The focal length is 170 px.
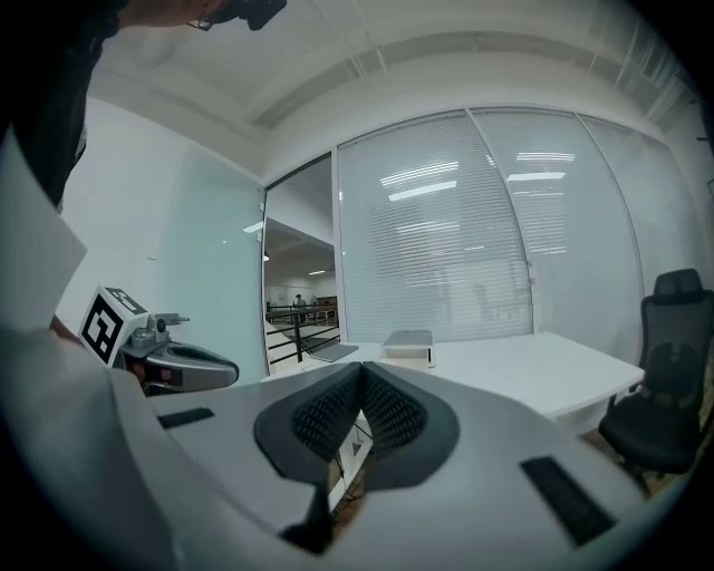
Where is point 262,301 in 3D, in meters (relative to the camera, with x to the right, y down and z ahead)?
(-0.917, 0.185, 1.455)

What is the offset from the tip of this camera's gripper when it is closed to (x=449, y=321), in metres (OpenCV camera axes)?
(0.458, 0.148, 0.676)

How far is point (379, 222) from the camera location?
0.979 m

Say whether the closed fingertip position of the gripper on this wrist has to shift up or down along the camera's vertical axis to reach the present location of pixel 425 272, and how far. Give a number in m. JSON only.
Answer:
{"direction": "up", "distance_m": 0.103}

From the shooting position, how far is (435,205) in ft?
2.769

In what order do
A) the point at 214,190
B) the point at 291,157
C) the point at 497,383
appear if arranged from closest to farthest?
1. the point at 497,383
2. the point at 214,190
3. the point at 291,157

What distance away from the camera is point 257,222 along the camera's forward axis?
1.467m

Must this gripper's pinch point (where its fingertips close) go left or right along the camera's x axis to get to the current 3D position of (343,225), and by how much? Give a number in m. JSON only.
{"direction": "left", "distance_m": 0.105}

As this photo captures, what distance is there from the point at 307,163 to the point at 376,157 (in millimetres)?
677

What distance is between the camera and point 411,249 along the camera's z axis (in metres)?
0.891

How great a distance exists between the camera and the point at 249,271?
1.356m

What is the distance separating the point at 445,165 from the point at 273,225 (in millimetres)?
2253

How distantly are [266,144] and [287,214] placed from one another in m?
1.026

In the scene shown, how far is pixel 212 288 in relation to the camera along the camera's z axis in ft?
3.386

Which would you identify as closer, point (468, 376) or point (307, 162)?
point (468, 376)

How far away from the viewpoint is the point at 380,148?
1.010m

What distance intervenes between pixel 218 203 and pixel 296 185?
1.542 meters

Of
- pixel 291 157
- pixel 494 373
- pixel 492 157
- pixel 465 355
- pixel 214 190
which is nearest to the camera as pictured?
pixel 494 373

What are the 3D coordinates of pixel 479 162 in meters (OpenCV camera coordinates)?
(0.698, -0.703, 0.736)

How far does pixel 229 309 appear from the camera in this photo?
1140mm

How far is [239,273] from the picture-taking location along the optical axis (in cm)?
126.1

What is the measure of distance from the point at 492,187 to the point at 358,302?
1018mm

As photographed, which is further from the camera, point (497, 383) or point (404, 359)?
point (404, 359)

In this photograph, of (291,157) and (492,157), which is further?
(291,157)

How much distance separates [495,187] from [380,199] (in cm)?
67.6

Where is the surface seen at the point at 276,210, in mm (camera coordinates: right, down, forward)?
(-1175, -1012, 2117)

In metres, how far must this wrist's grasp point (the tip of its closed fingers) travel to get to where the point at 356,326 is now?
0.915
